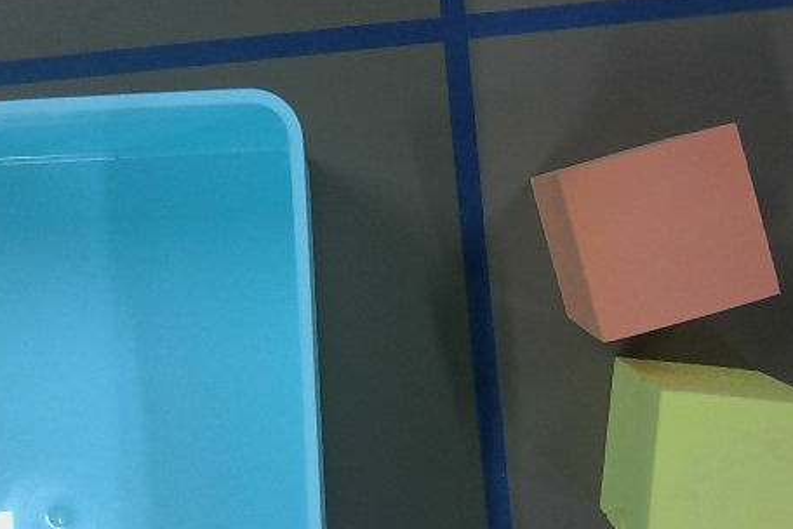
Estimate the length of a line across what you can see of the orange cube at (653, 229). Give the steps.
Actual size ~ 6.0 cm
Edges: (632, 150), (678, 320)
Size in the image = sqrt((678 - 632)**2 + (320 - 150)**2) = 176 px
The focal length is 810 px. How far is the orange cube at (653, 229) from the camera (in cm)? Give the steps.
Depth = focal length * actual size / size in the image = 810 * 6.0 / 176 = 27.6 cm
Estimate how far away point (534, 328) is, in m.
0.34
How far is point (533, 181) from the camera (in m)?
0.33
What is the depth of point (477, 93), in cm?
33.1
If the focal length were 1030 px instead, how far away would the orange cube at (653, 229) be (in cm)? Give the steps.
Depth = focal length * actual size / size in the image = 1030 * 6.0 / 176 = 35.1 cm
